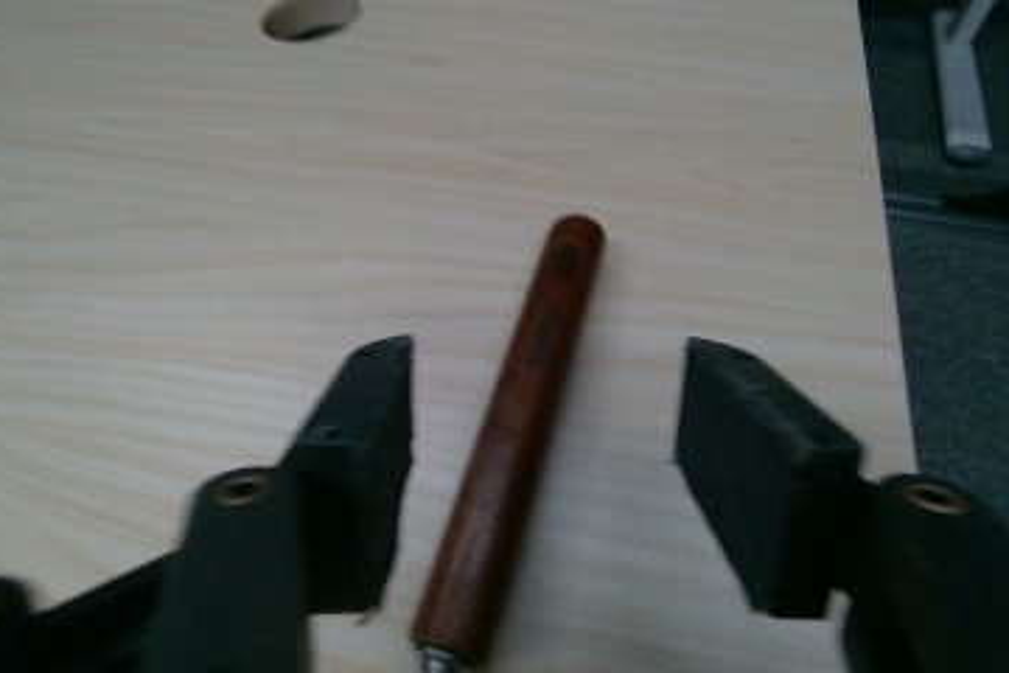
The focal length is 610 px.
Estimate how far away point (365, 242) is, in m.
0.204
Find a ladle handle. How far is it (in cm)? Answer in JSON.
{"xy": [519, 422], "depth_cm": 14.3}
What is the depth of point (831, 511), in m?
0.071
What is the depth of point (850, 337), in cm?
16.9
